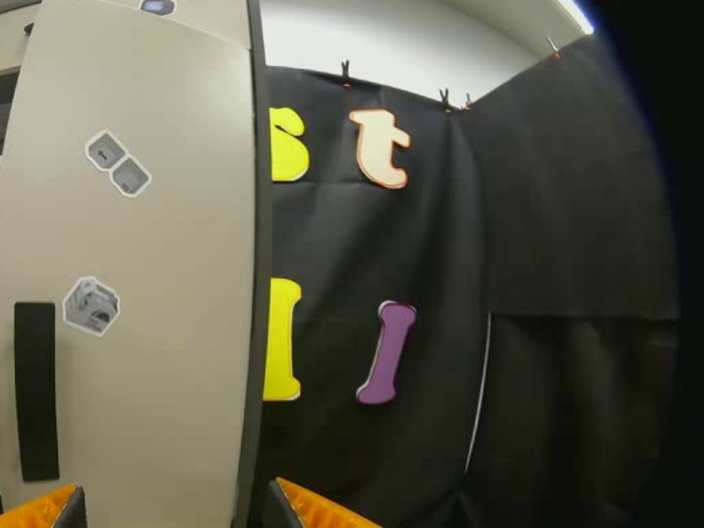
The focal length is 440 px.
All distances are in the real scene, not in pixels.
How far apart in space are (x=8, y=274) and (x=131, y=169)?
14.3 centimetres

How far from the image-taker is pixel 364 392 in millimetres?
1017

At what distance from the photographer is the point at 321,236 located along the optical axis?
39.73 inches

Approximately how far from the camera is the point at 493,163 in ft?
4.305

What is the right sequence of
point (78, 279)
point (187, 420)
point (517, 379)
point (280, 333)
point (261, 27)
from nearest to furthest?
point (78, 279) < point (187, 420) < point (261, 27) < point (280, 333) < point (517, 379)

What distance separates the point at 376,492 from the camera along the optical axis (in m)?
1.034

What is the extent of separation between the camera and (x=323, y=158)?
106.9 centimetres

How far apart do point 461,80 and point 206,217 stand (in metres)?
1.454

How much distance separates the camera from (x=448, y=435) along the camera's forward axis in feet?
3.776

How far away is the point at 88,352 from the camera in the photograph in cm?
27.3

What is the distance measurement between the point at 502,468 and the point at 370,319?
2.167ft

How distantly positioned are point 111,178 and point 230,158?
129 millimetres

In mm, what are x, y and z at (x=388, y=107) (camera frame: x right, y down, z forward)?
(153, -525, 1214)

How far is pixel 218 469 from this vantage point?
1.198 ft

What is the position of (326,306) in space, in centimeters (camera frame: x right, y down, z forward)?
(-5.9, 11.1, 98.9)

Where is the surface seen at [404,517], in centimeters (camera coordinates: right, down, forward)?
(24.1, 81.2, 107.4)

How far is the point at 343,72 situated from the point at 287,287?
77.1cm

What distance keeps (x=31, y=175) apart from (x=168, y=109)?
151 mm

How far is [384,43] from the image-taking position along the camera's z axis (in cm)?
133.8

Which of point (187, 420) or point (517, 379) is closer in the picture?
point (187, 420)

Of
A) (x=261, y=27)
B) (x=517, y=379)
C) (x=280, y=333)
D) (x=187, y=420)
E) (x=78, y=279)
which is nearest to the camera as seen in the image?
(x=78, y=279)

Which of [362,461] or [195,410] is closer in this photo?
[195,410]

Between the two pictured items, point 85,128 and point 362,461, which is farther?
point 362,461
